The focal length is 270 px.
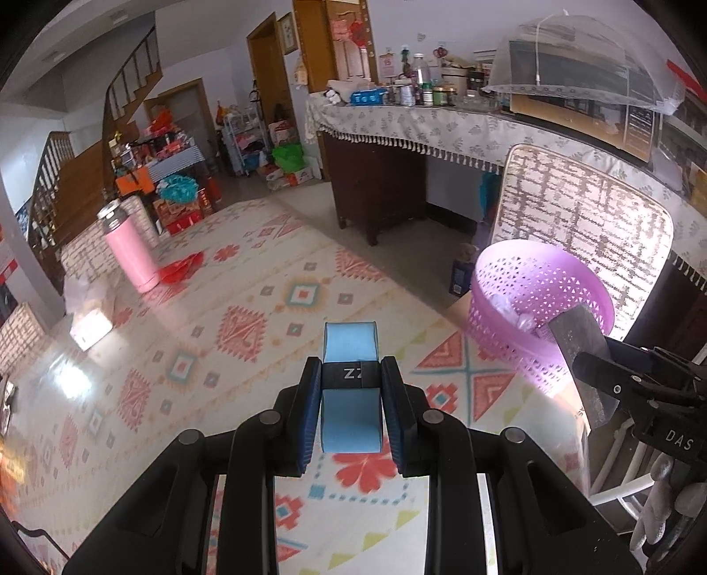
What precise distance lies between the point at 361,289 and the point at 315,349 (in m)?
0.101

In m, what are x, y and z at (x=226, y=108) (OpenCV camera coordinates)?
(-2.093, -3.090, 3.372)

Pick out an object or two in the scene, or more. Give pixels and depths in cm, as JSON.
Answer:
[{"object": "patterned tablecloth", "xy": [248, 327], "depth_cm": 31.9}, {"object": "bin", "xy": [530, 283], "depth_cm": 38.2}, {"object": "pink bottle", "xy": [131, 252], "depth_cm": 36.1}, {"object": "red wrapper", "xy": [181, 268], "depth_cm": 42.5}, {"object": "light-blue tape roll", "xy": [349, 343], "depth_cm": 12.2}, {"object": "cluttered sideboard", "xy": [442, 120], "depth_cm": 82.0}]

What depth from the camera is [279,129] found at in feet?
9.925

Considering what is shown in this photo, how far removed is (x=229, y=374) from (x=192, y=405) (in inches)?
2.30

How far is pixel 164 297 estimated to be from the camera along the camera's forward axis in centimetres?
39.5

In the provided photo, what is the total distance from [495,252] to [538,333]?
0.168 m

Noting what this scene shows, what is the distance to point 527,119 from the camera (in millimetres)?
615

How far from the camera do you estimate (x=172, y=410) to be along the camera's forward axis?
0.239 m

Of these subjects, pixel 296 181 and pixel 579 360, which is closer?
pixel 579 360

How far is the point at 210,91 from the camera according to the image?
3.178 metres

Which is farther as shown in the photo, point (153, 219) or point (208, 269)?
point (153, 219)

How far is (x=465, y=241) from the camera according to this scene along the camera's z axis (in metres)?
1.644

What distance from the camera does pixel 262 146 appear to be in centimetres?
338.9

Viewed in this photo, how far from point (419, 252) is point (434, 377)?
1457 mm

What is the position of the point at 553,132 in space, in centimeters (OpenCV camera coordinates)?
(59.9, -48.2, 53.2)

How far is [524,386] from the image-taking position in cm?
21.2

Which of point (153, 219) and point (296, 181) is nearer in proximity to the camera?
point (153, 219)
